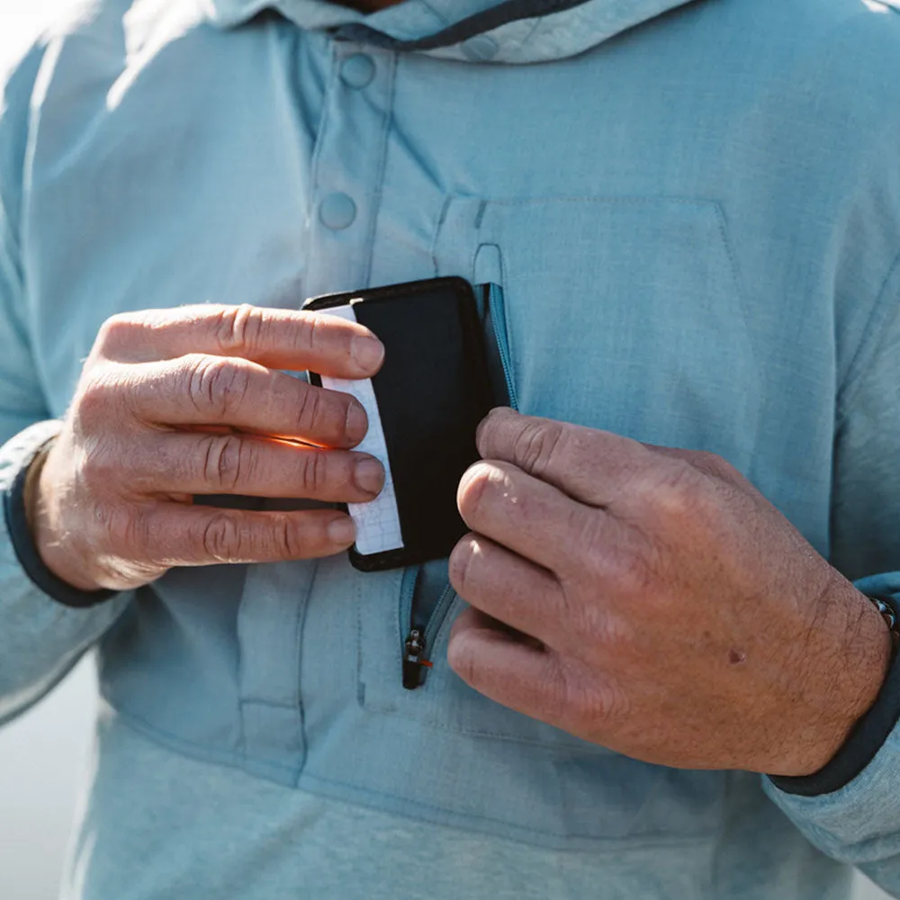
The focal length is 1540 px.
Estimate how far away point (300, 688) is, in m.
0.54
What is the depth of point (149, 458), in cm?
51.1
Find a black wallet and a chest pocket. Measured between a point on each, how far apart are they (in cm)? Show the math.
Black wallet: pixel (417, 413), depth ≈ 52.3 cm
Chest pocket: pixel (596, 369), depth ≈ 52.4 cm
Difference across the image ≈ 6.3 cm
Depth difference = 52.4 - 52.3 = 0.1 cm
Straight-line distance = √(difference across the image² + depth difference²) = √(6.3² + 0.1²) = 6.3 cm
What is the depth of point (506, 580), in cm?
47.4
